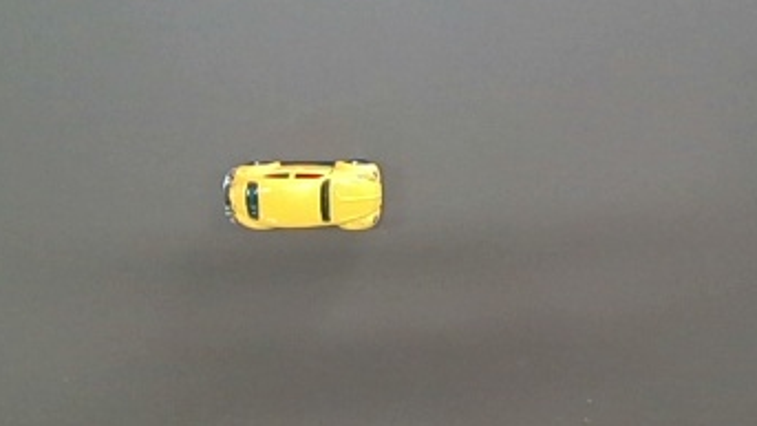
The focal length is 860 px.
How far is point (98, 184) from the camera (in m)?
0.610
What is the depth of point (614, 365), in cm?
64.8
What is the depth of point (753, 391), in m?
0.656
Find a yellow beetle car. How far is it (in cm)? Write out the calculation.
Location: (265, 193)
Edges: (224, 195), (380, 195)
Apparent span = 380 − 224 = 156 px
Actual span ≈ 10.8 cm
Distance from the camera = focal length × actual span / apparent span = 860 × 10.8 / 156 = 59.5 cm
